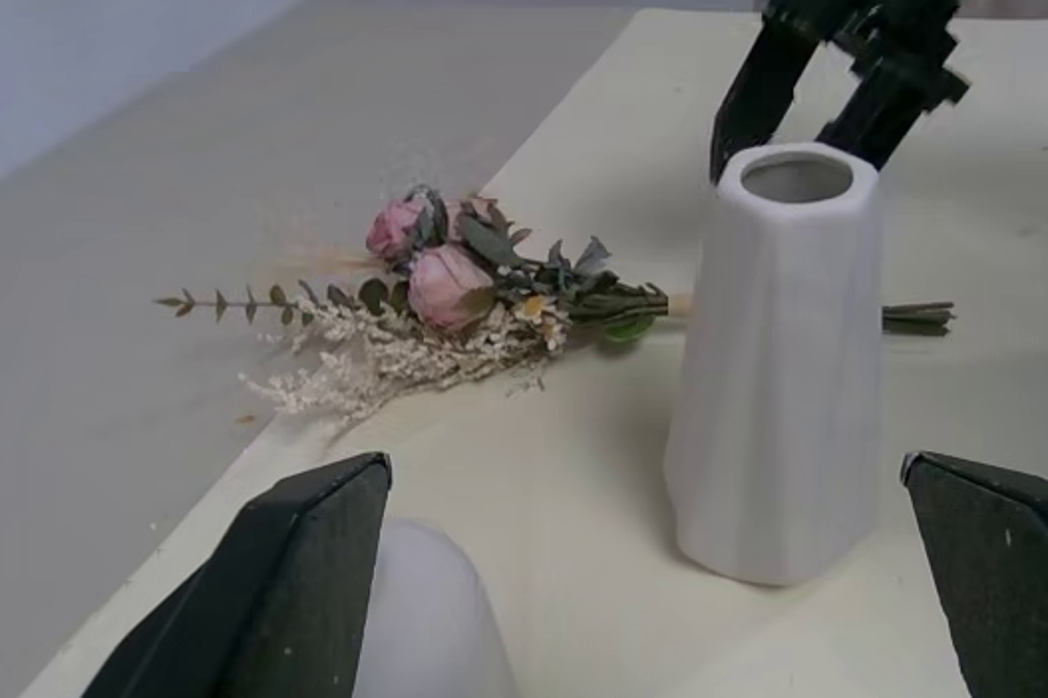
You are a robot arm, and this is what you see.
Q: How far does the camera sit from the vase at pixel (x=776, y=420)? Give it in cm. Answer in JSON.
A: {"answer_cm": 23.5}
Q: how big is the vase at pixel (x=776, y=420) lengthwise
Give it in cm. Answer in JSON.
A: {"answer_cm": 14.3}
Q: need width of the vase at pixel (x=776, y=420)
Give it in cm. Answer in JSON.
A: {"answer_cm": 6.0}
